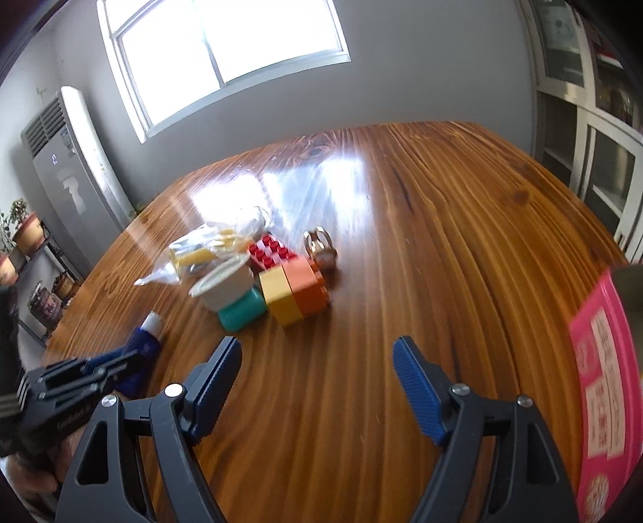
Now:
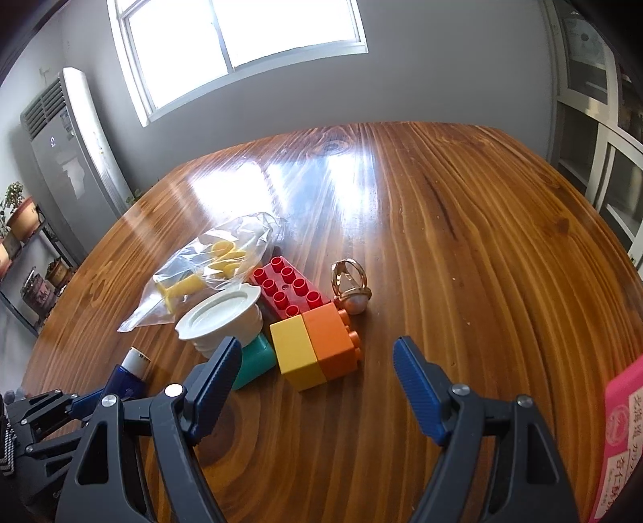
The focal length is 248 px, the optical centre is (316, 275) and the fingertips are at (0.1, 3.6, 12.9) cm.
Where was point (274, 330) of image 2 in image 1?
[262, 277]
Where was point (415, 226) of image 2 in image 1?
[379, 207]
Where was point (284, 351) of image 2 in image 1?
[269, 290]
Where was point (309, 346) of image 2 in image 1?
[286, 284]
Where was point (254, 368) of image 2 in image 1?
[248, 314]
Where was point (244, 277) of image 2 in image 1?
[240, 249]
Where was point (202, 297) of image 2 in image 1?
[206, 267]
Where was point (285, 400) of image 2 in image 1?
[271, 337]
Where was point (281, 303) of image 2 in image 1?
[269, 264]
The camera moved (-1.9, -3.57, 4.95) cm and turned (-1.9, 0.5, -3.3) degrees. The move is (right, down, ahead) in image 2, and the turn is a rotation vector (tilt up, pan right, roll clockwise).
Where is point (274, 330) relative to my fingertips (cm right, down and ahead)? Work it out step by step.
In image 1: (262, 277)
Lens distortion: small
With the camera's turn undone = (262, 277) rotated by (1.9, -0.5, 3.3) degrees = (260, 266)
Parallax in y = 266 − 330 = -64 px
Pixels from centre = 266 − 275 = -9 px
Depth = (focal length × move down − pixels from centre × move ahead) / parallax = (248 × (-3.57) − (-9) × 4.95) / (-64) = (-885.36 − (-44.55)) / (-64) = -840.81 / (-64) = 13.1 cm
Right of the camera = (x − centre x) × depth / focal length = (274 − 316) × 13.1 / 248 = -2.2 cm
Down from the camera = (y − centre y) × depth / focal length = (330 − 275) × 13.1 / 248 = 2.9 cm
From the fingertips = (right, down, depth) − fingertips = (-2.2, 2.9, 13.1) − (0.1, 3.6, 12.9) = (-2.3, -0.7, 0.2) cm
Between the fingers? maybe
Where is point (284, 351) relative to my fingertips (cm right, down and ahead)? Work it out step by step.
In image 1: (269, 290)
Lens distortion: small
With the camera's turn undone = (269, 290) rotated by (1.9, -0.5, 3.3) degrees = (266, 279)
Parallax in y = 279 − 351 = -72 px
Pixels from centre = 279 − 275 = 4 px
Depth = (focal length × move down − pixels from centre × move ahead) / parallax = (248 × (-3.57) − 4 × 4.95) / (-72) = (-885.36 − 19.8) / (-72) = -905.16 / (-72) = 12.6 cm
Right of the camera ≈ -1.7 cm
Down from the camera ≈ 4.0 cm
From the fingertips = (right, down, depth) − fingertips = (-1.7, 4.0, 12.6) − (0.1, 3.6, 12.9) = (-1.8, 0.4, -0.3) cm
Between the fingers? yes
